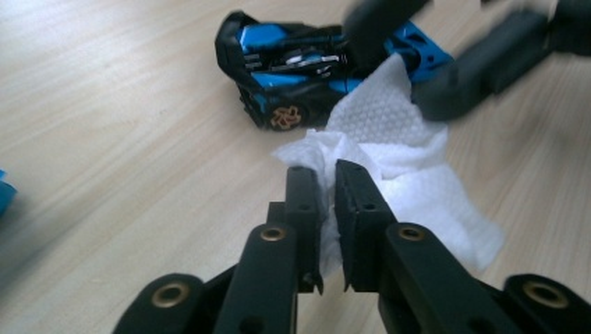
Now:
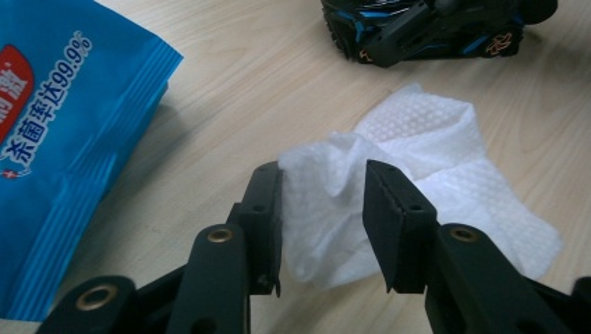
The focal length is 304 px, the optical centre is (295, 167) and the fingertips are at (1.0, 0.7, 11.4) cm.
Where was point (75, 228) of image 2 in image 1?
out of view
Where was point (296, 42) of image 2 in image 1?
[200, 107]
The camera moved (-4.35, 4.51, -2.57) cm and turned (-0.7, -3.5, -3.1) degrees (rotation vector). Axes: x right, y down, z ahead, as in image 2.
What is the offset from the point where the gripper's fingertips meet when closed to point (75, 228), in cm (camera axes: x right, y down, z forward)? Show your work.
Match in image 1: out of view, so can't triangulate
Estimated depth ~ 10.0 cm
Right of the camera = (x - centre x) * depth / focal length = (75 - 295) * 10.0 / 304 = -7.2 cm
Down from the camera = (y - centre y) * depth / focal length = (228 - 167) * 10.0 / 304 = 2.0 cm
From the fingertips = (right, down, depth) - fingertips = (-7.2, 2.0, 10.0) - (1.0, 0.7, 11.4) = (-8.2, 1.3, -1.4) cm
Would the fingertips close on that exact spot? no
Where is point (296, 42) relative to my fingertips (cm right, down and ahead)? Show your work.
Match in image 1: (200, 107)
Lens distortion: small
Without the rotation = (200, 107) rotated by (0.7, 3.5, 3.1) degrees = (223, 100)
Shift in x = 223 - 296 = -73 px
Pixels from centre = 223 - 295 = -72 px
Depth = (focal length * move right - pixels from centre * move ahead) / shift = (304 * (-4.35) - (-72) * (-2.57)) / (-73) = (-1322.4 - 185.04) / (-73) = -1507.44 / (-73) = 20.6 cm
Right of the camera = (x - centre x) * depth / focal length = (296 - 295) * 20.6 / 304 = 0.1 cm
Down from the camera = (y - centre y) * depth / focal length = (42 - 167) * 20.6 / 304 = -8.5 cm
From the fingertips = (right, down, depth) - fingertips = (0.1, -8.5, 20.6) - (1.0, 0.7, 11.4) = (-0.9, -9.2, 9.2) cm
Would the fingertips close on that exact spot? no
